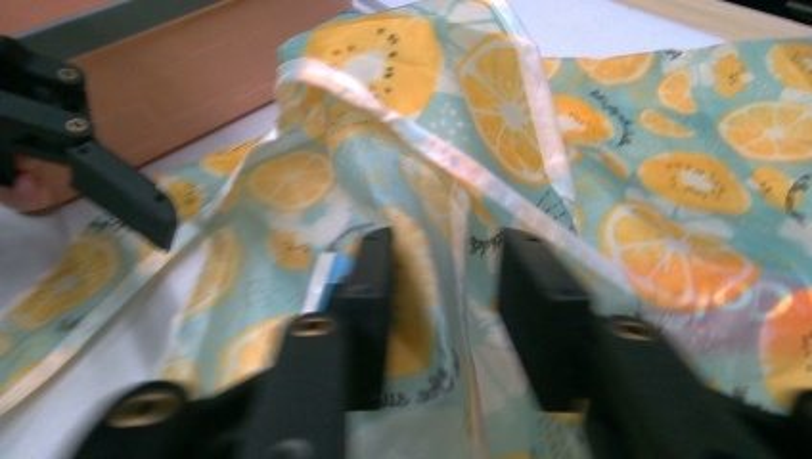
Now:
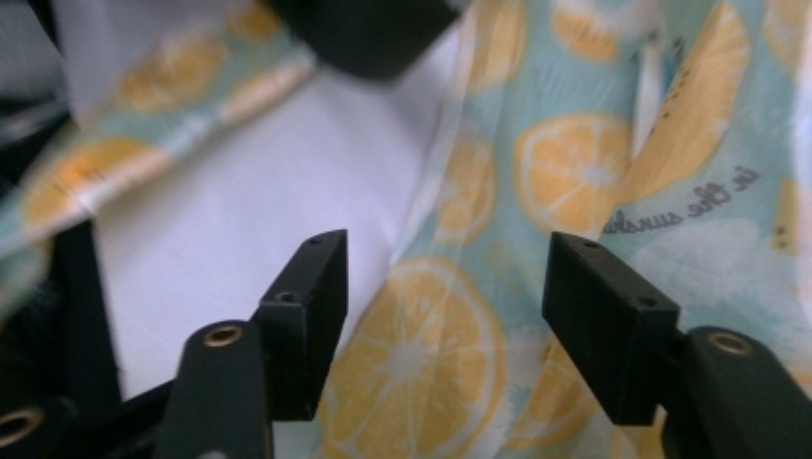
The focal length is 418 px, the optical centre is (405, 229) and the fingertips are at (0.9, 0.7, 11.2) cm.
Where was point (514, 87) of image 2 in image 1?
[224, 305]
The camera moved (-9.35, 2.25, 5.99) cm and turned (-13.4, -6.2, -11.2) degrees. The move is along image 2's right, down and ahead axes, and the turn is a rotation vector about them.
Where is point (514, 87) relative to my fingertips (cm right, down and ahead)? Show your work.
Same point in image 1: (224, 305)
Lens distortion: small
Corrected for the turn = (224, 305) rotated by (13.4, 6.2, 11.2) degrees = (275, 175)
Disparity in x = 275 - 514 = -239 px
Pixels from centre = 275 - 405 = -130 px
Depth = (focal length * move right - pixels from centre * move ahead) / disparity = (418 * (-9.35) - (-130) * 5.99) / (-239) = (-3908.3 - (-778.7)) / (-239) = -3129.6 / (-239) = 13.1 cm
Right of the camera = (x - centre x) * depth / focal length = (514 - 405) * 13.1 / 418 = 3.4 cm
Down from the camera = (y - centre y) * depth / focal length = (87 - 229) * 13.1 / 418 = -4.5 cm
Offset = (right, down, depth) - fingertips = (3.4, -4.5, 13.1) - (0.9, 0.7, 11.2) = (2.5, -5.2, 1.9) cm
Would the fingertips close on that exact spot? no
